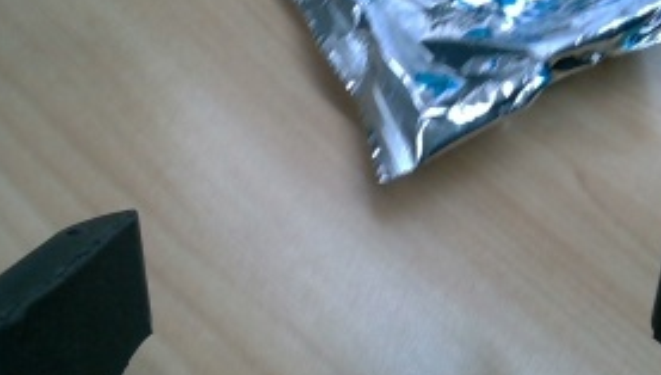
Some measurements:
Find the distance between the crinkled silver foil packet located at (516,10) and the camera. I'd estimate 16.4 centimeters.
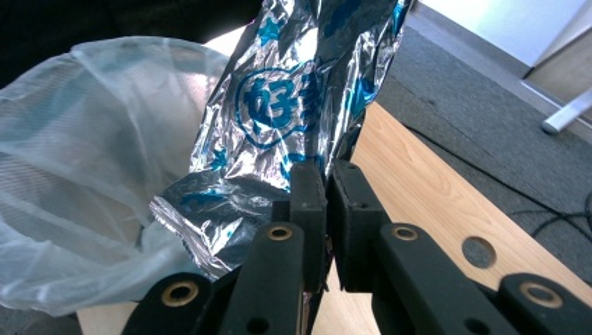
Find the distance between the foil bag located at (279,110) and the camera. I'd estimate 15.1 centimeters.
